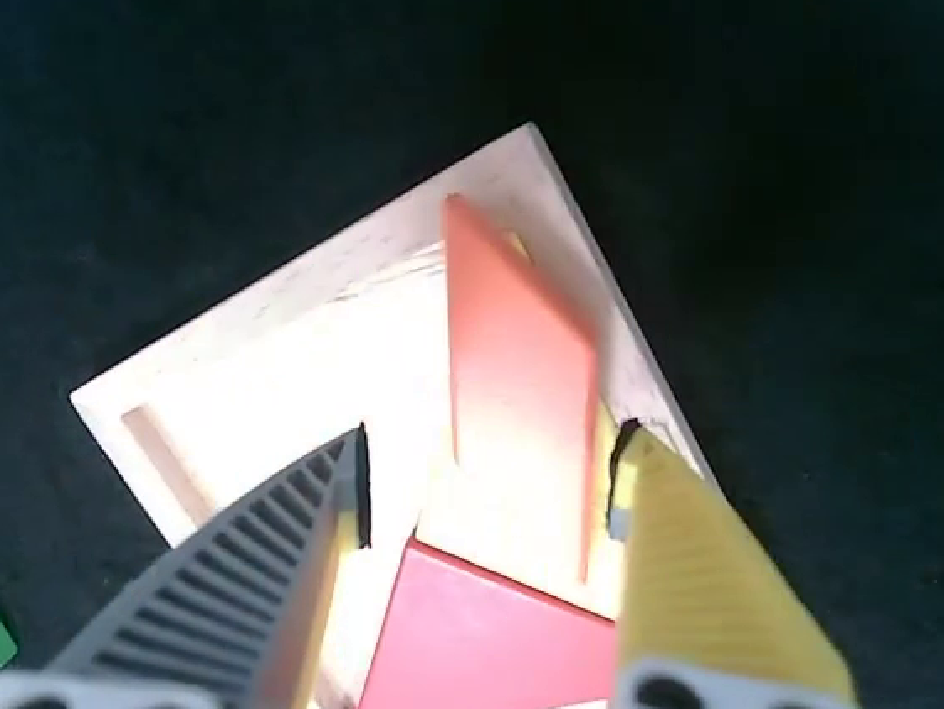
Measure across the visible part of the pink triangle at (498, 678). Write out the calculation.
True size ≈ 4.8 cm
Edges: (379, 643), (581, 703)
Size in the image = √((581 - 379)² + (703 - 643)²) = 211 px
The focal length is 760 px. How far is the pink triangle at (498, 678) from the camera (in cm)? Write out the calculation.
Depth = focal length × true size / size in the image = 760 × 4.8 / 211 = 17.3 cm
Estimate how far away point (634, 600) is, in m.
0.090
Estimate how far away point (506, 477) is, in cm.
14.9
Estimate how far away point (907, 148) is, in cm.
11.9
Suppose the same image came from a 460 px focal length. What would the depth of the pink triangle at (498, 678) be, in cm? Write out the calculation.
Depth = focal length × true size / size in the image = 460 × 4.8 / 211 = 10.5 cm
